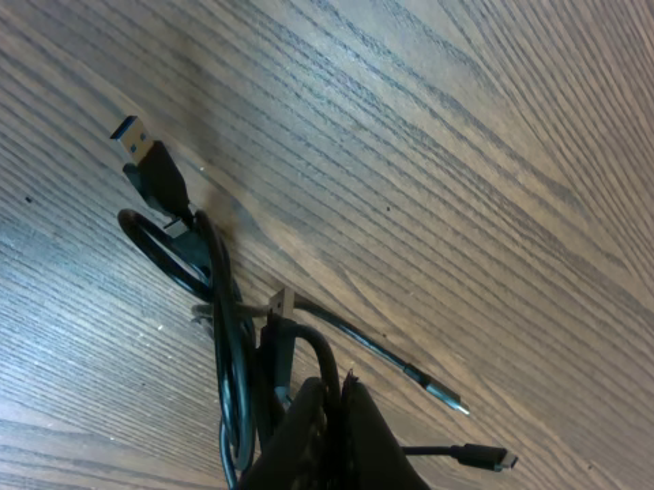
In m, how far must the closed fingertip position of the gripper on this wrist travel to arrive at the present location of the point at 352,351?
0.17

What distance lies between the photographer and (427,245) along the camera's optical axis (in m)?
0.25

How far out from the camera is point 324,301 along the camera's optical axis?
0.811 ft

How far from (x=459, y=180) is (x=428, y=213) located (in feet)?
0.08

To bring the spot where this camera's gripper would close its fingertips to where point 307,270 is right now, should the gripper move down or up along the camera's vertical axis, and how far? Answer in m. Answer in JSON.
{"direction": "up", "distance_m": 0.020}

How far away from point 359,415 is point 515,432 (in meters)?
0.32

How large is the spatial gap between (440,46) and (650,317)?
262mm

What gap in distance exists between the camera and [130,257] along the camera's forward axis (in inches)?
8.36

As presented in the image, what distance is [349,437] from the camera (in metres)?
0.07

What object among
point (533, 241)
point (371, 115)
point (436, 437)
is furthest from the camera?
point (436, 437)

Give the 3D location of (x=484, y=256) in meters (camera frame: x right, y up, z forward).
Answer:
(0.093, -0.007, 0.258)

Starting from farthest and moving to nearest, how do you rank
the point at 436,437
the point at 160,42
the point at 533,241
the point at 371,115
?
the point at 436,437, the point at 533,241, the point at 371,115, the point at 160,42

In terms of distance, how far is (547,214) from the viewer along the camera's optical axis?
0.839 feet

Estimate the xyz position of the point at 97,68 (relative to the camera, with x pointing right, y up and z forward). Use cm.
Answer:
(-9.1, 7.0, 17.7)

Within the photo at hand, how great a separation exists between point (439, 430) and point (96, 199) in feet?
0.88

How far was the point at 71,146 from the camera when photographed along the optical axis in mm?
187

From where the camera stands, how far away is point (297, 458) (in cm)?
6.2

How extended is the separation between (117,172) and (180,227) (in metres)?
0.04

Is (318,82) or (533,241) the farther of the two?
(533,241)

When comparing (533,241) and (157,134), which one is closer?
(157,134)

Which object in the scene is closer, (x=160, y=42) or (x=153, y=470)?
(x=160, y=42)

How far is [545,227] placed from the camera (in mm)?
260

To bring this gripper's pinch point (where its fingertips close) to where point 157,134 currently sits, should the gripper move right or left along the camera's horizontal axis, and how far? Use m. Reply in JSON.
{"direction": "left", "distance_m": 0.075}

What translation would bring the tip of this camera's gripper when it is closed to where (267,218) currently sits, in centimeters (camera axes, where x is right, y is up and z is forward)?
(-3.1, 4.7, 12.4)

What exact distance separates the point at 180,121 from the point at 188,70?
0.02m

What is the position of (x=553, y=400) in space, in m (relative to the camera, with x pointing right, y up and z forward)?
(0.173, -0.119, 0.331)

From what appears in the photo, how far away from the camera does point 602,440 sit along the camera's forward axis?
0.37 metres
